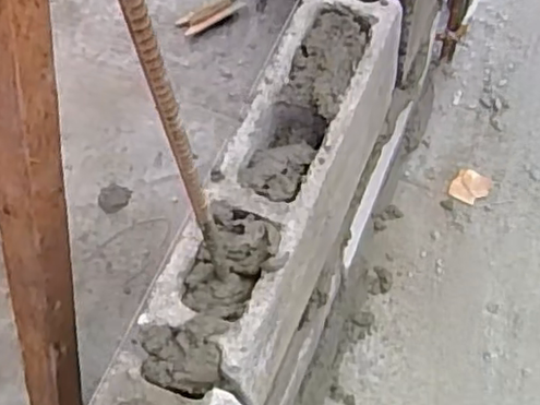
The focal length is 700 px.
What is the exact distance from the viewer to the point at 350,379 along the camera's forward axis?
38.86 inches

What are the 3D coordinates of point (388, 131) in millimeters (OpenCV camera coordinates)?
(145, -86, 854)

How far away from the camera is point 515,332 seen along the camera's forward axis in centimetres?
99.1

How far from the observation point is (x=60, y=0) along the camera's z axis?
4.442 ft

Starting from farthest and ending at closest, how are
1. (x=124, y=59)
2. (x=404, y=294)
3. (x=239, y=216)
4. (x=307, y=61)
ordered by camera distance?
(x=124, y=59) → (x=404, y=294) → (x=307, y=61) → (x=239, y=216)

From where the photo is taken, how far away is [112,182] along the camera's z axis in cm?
114.9

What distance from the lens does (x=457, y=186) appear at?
1.10m

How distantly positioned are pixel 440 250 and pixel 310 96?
1.657ft

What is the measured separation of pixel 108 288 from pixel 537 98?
0.75 meters

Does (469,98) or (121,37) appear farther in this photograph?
(121,37)

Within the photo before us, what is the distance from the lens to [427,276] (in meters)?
1.04

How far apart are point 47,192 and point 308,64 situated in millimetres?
279

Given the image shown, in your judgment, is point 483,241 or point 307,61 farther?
point 483,241

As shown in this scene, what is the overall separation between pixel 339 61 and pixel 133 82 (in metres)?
0.67

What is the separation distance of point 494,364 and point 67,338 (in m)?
0.58

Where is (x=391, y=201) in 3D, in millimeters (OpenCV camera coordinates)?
(189, -2, 1089)

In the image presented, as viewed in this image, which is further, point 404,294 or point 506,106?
point 506,106

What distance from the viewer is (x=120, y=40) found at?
1291mm

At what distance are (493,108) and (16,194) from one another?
2.549 ft

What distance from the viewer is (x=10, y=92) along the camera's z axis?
2.021ft

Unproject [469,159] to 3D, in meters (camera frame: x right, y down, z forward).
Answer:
(0.320, -0.069, 1.115)

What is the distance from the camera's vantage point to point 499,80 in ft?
3.84

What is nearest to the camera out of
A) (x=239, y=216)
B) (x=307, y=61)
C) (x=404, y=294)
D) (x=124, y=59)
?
(x=239, y=216)
